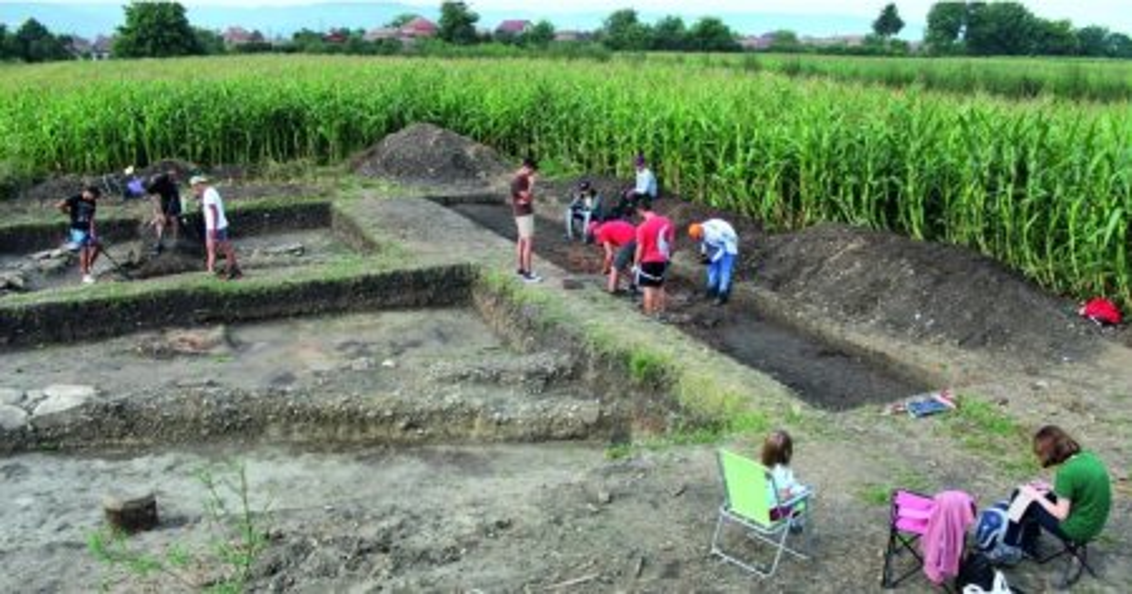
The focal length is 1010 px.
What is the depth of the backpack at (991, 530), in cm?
707.0
